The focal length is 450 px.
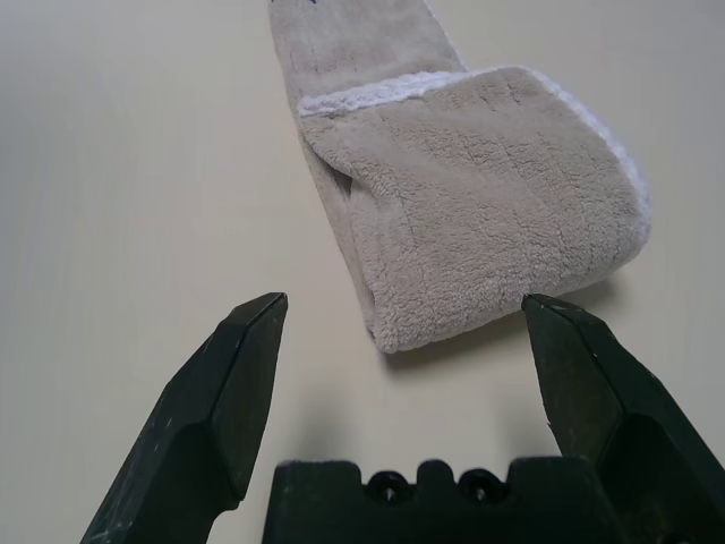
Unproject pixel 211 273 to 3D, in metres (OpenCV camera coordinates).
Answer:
(-0.059, 0.001, 0.179)

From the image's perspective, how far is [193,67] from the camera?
24.5 cm

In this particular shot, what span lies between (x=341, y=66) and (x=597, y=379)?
0.733 ft

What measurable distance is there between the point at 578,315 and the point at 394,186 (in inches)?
2.62

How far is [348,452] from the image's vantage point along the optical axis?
151 mm

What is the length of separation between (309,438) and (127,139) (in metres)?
0.162

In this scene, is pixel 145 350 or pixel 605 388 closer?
pixel 605 388

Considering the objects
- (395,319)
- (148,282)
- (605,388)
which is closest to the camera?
(605,388)

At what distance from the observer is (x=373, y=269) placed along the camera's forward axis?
0.131m

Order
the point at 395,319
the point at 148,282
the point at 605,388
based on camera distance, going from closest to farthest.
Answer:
1. the point at 605,388
2. the point at 395,319
3. the point at 148,282

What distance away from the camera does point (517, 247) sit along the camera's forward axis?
5.06 inches

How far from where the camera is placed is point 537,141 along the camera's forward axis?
5.73 inches

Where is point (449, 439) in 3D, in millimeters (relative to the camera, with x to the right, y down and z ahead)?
(33, 59, 158)

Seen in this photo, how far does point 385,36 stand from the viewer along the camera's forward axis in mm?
273

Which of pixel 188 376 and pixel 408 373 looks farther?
pixel 408 373

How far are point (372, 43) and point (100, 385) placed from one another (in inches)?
9.11

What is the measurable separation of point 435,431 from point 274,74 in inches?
8.06

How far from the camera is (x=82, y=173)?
19.6cm

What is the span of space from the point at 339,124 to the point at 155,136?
10.3 centimetres

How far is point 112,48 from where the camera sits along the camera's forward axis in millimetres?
244

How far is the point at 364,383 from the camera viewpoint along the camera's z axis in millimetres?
164

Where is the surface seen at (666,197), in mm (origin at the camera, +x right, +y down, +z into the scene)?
(147, -35, 211)

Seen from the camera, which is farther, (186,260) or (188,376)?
(186,260)
